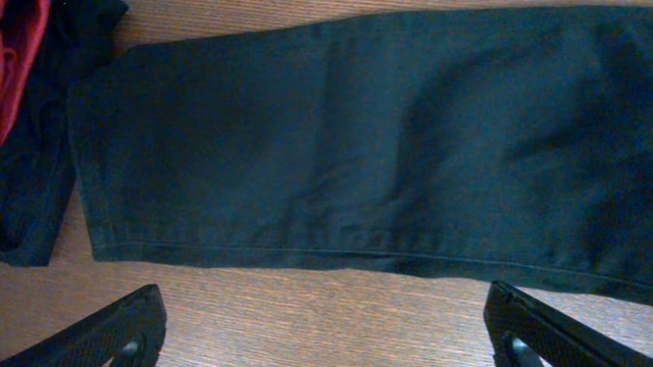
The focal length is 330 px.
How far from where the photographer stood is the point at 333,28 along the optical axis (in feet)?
0.696

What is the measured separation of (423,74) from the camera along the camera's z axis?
202 mm

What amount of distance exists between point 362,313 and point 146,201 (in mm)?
148

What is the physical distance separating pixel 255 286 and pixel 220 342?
4.1 cm

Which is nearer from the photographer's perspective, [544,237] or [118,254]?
[544,237]

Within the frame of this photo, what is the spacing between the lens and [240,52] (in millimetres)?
214

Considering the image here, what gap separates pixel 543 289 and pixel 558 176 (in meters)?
0.063

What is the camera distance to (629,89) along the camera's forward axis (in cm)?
18.4

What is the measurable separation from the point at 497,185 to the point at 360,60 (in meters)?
0.111

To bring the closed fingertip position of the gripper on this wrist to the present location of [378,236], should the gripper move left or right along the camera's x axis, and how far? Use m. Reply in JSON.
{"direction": "right", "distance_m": 0.031}

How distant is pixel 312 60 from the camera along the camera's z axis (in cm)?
21.0

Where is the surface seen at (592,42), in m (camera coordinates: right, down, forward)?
(0.155, -0.083, 0.192)

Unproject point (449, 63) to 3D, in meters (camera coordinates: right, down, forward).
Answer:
(0.074, -0.073, 0.201)

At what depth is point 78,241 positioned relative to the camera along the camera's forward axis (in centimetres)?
22.0

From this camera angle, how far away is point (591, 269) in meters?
0.175

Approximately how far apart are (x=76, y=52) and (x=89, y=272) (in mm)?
142

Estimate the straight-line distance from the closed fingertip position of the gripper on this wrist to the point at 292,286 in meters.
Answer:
0.115

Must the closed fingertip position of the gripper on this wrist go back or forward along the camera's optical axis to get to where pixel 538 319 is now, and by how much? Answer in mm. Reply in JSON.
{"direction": "back", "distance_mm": 23}

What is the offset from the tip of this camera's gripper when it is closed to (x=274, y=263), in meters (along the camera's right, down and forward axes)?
(-0.031, 0.015, 0.107)

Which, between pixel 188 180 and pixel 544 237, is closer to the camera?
pixel 544 237

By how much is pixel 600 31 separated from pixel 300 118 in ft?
0.603

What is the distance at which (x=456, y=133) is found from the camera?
0.640ft

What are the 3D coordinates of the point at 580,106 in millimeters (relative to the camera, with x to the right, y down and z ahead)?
(145, -44, 188)

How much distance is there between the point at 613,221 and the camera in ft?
0.576
